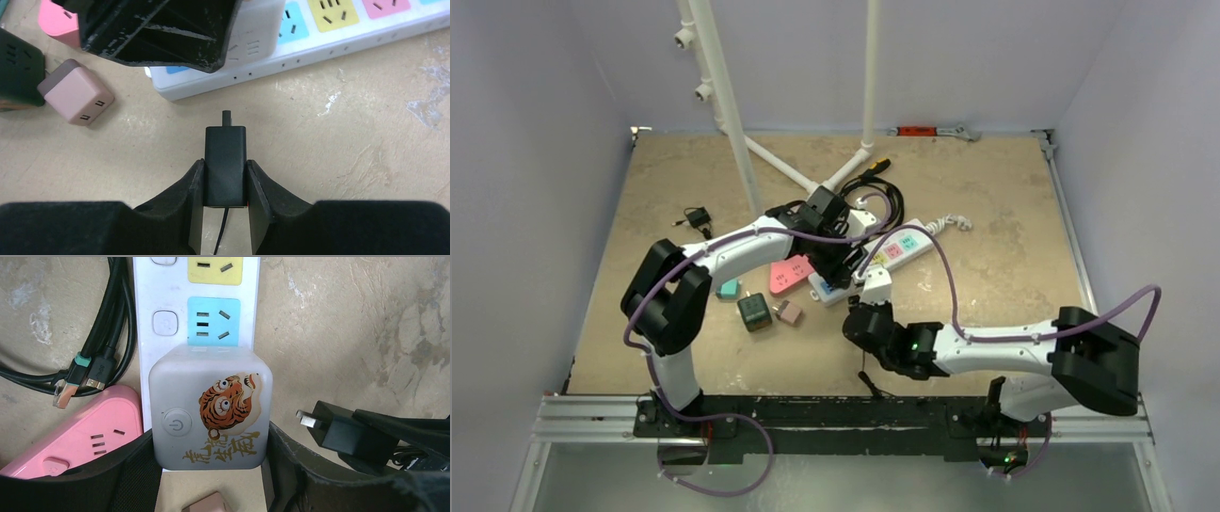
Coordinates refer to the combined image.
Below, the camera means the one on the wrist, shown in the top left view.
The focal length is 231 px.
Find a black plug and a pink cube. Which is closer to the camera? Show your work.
Black plug: at (225, 160), depth ≈ 13.6 cm
Pink cube: at (80, 95), depth ≈ 19.3 cm
Compare the depths: 13.6 < 19.3
Closer: black plug
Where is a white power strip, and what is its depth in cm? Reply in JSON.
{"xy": [297, 58], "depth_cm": 18.7}
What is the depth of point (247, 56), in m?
0.165
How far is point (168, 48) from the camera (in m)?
0.111
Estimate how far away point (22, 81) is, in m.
0.194
